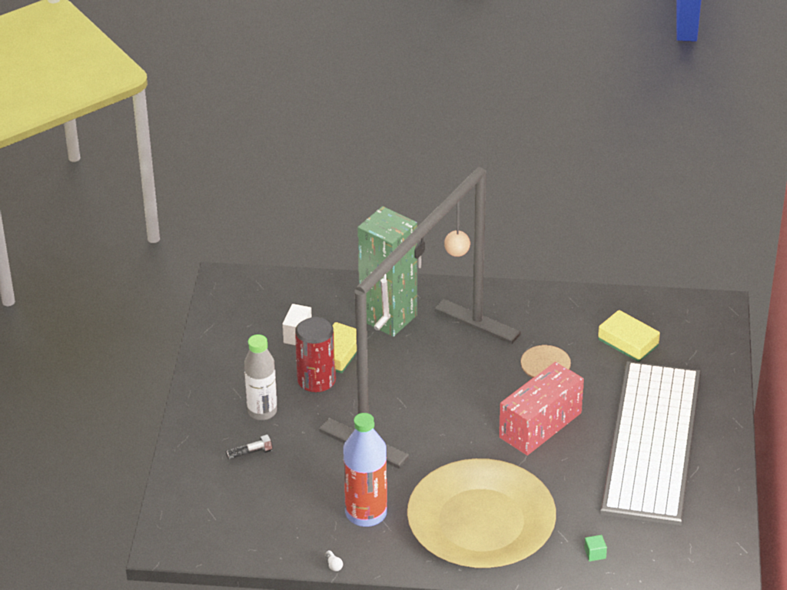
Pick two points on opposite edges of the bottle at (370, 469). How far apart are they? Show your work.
Physical size ~ 6.5 cm
Opposite edges: (344, 470), (386, 469)
Size in pixels = sqrt((386 - 344)**2 + (470 - 469)**2) = 42 px
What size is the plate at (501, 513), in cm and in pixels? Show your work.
Physical size ~ 23.7 cm
Opposite edges: (407, 513), (555, 513)
Size in pixels = 555 - 407 = 148 px
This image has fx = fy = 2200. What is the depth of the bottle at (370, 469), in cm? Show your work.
Depth = focal length * physical size / size in pixels = 2200 * 6.5 / 42 = 340.5 cm
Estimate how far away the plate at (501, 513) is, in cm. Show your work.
Depth = focal length * physical size / size in pixels = 2200 * 23.7 / 148 = 352.3 cm
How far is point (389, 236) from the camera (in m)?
3.751
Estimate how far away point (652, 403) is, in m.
3.724
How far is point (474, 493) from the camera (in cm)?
358.7
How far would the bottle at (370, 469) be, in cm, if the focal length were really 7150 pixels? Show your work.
Depth = focal length * physical size / size in pixels = 7150 * 6.5 / 42 = 1106.5 cm
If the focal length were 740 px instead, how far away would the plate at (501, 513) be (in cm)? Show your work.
Depth = focal length * physical size / size in pixels = 740 * 23.7 / 148 = 118.5 cm
